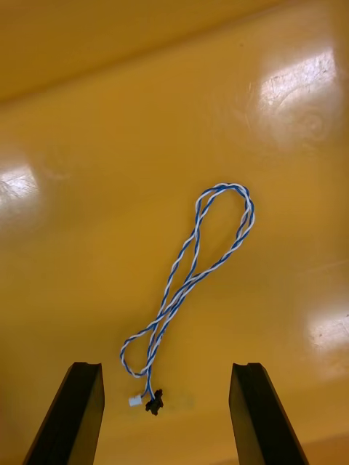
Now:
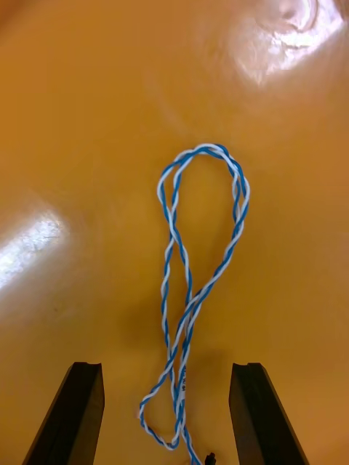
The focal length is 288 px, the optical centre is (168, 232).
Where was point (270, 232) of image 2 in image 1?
[254, 252]
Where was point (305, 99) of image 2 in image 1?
[304, 179]
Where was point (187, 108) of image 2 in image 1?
[234, 158]
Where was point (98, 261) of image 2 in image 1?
[137, 234]
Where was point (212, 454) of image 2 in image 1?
[160, 390]
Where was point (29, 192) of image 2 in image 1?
[109, 172]
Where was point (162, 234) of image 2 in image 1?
[187, 230]
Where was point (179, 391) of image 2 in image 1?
[158, 338]
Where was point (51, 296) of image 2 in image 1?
[94, 247]
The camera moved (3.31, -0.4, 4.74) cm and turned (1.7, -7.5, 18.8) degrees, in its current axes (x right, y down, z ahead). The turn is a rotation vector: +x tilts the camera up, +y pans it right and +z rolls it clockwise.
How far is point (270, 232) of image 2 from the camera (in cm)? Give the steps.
Same point in image 1: (254, 252)
Lens distortion: small
Corrected for the turn = (254, 252) rotated by (-1.7, 7.5, -18.8) degrees = (300, 225)
Disparity in x = 300 - 270 = 30 px
Pixels from centre = 300 - 168 = 132 px
Depth = (focal length * move right - pixels from centre * move ahead) / disparity = (288 * 3.31 - 132 * 4.74) / 30 = (953.28 - 625.68) / 30 = 327.6 / 30 = 10.9 cm
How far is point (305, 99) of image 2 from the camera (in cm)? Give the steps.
Same point in image 1: (304, 179)
Lens distortion: small
Corrected for the turn = (304, 179) rotated by (-1.7, 7.5, -18.8) degrees = (326, 134)
Disparity in y = 134 - 99 = 35 px
Pixels from centre = 134 - 232 = -98 px
Depth = (focal length * move down - pixels from centre * move ahead) / disparity = (288 * (-0.4) - (-98) * 4.74) / 35 = (-115.2 - (-464.52)) / 35 = 349.32 / 35 = 10.0 cm
